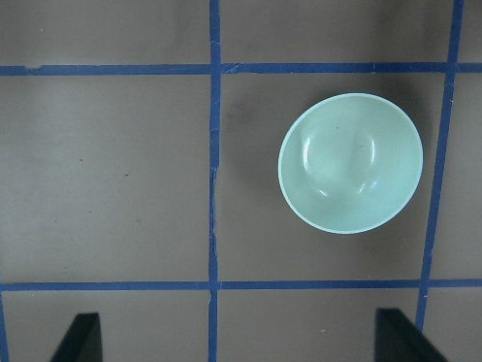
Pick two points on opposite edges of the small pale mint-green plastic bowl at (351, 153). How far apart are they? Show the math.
True span ≈ 13.2 cm
Edge pixels: (278, 163), (422, 163)
Span in the image = 422 − 278 = 144 px
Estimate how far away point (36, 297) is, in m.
0.509
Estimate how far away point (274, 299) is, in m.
0.510
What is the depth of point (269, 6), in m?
0.437
